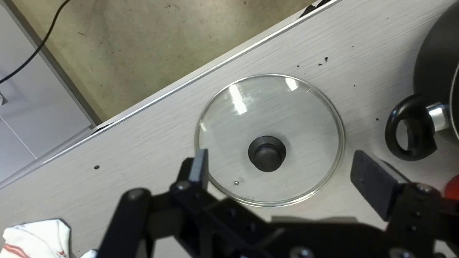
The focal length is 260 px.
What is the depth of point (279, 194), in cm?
48.2
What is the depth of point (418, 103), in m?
0.30
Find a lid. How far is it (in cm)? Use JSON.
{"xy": [270, 130], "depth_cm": 43.8}
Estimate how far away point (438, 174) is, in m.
0.44
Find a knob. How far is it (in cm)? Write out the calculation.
Pixel: (266, 148)
Edges: (250, 143), (281, 162)
Apparent size = √((281 - 250)² + (162 - 143)²) = 36 px
Actual size ≈ 5.7 cm
Distance from the camera = focal length × actual size / apparent size = 260 × 5.7 / 36 = 41.2 cm
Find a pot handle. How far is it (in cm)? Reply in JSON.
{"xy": [410, 111], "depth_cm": 30.1}
